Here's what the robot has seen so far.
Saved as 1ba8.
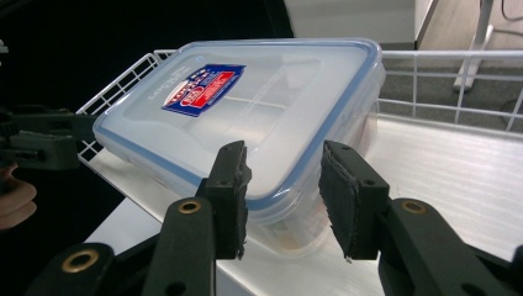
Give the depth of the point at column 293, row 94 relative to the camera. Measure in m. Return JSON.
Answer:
{"result_m": 0.134}
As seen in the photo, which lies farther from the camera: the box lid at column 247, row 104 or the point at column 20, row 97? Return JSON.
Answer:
{"result": "point at column 20, row 97"}
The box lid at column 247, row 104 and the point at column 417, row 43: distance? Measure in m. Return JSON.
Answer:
{"result_m": 1.713}
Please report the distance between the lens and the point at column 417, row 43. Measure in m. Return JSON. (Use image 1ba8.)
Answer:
{"result_m": 1.500}
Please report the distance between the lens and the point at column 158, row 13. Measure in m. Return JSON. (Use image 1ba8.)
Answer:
{"result_m": 1.146}
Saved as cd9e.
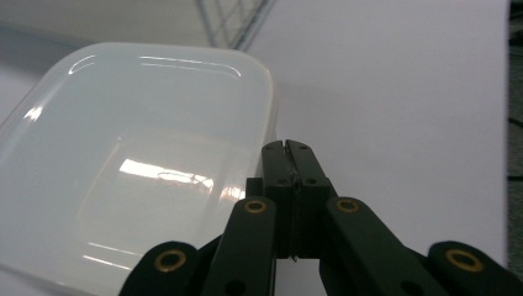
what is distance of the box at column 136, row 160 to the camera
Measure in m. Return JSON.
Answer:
{"result_m": 0.181}
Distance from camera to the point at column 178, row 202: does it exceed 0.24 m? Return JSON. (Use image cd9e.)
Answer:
{"result": false}
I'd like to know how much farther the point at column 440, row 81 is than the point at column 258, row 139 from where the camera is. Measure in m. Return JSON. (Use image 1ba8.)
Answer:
{"result_m": 1.190}
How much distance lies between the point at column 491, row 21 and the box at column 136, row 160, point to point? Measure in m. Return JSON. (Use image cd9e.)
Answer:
{"result_m": 0.288}
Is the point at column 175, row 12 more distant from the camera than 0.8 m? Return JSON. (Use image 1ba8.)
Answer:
{"result": true}
